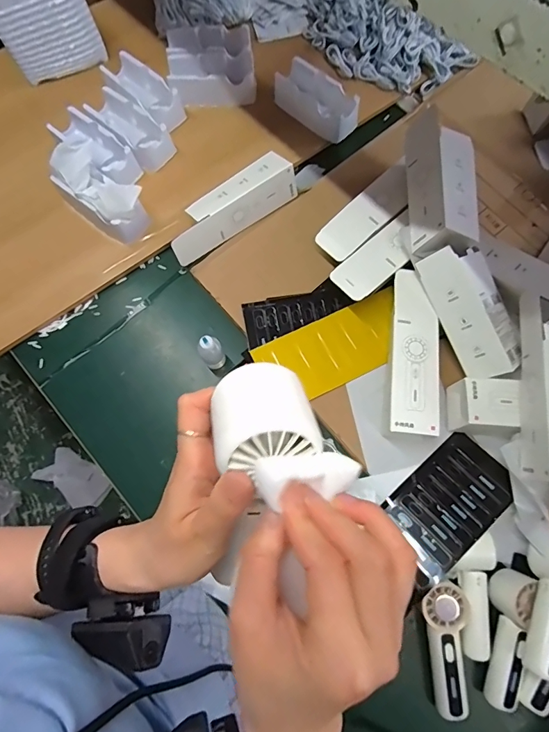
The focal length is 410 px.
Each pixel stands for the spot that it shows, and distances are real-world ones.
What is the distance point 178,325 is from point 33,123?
492mm

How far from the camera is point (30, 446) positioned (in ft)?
4.32

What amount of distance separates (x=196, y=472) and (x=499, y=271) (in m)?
0.55

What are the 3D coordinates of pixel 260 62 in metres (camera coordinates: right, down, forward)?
(-0.029, -0.622, 0.844)

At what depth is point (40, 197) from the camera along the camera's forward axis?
28.48 inches

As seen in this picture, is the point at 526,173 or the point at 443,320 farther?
the point at 526,173

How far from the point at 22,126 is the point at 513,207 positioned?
90.2 cm

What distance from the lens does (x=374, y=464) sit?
0.59m

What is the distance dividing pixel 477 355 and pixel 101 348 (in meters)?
0.58

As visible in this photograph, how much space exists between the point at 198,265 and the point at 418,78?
0.58 meters

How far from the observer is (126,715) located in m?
0.26

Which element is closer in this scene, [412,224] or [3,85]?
[412,224]

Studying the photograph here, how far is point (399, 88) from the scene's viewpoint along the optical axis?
0.81 metres

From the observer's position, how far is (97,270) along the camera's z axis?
0.70m

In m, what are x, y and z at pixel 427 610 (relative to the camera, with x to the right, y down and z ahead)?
(0.191, 0.307, 0.515)

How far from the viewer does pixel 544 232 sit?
68.8 centimetres

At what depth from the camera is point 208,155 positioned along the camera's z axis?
30.59 inches

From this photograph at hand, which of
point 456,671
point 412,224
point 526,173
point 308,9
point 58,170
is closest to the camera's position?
point 456,671

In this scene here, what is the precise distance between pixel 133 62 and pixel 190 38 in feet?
0.44

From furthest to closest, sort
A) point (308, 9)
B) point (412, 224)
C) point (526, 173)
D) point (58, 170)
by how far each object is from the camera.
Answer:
point (308, 9), point (526, 173), point (58, 170), point (412, 224)

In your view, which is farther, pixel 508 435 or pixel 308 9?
pixel 308 9

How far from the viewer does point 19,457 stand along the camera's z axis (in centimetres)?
130.3

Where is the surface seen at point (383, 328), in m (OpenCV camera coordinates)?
(0.170, -0.059, 0.638)
